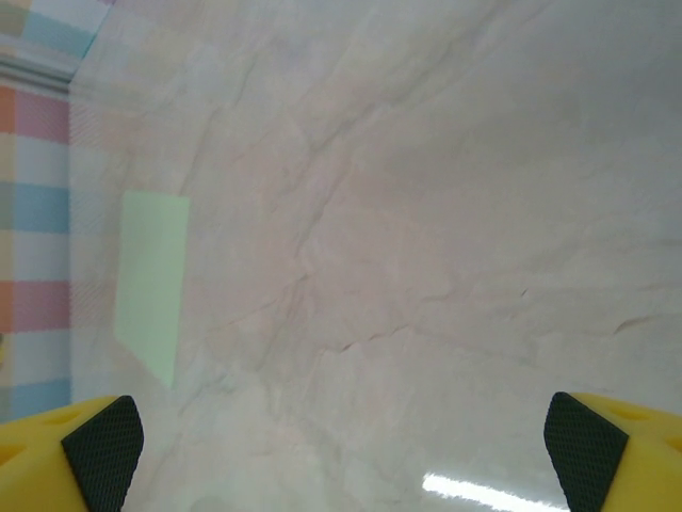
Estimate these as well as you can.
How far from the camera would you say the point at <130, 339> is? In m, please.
Approximately 0.500m.

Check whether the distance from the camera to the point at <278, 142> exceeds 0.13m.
yep

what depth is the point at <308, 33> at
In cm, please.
Its depth is about 27.4cm.

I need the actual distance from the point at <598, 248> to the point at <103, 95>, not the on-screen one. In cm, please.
Best guess: 66.8cm.

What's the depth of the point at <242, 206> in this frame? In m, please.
Close to 0.326m.

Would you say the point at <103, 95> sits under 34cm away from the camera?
nope

